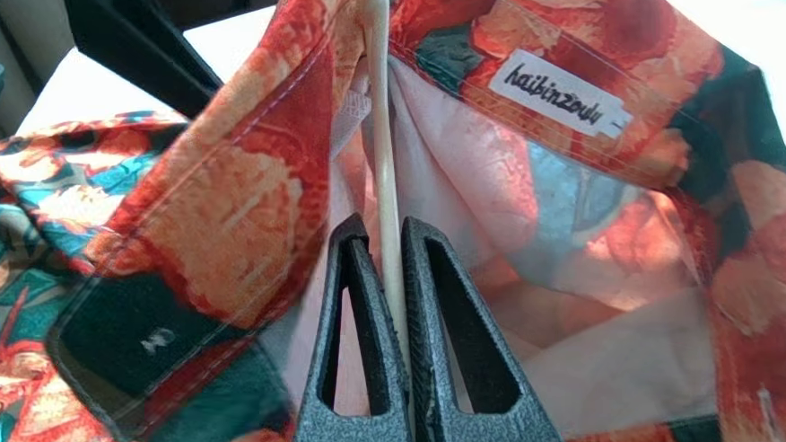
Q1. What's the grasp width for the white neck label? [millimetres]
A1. 13 millimetres

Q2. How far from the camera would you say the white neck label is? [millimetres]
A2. 165 millimetres

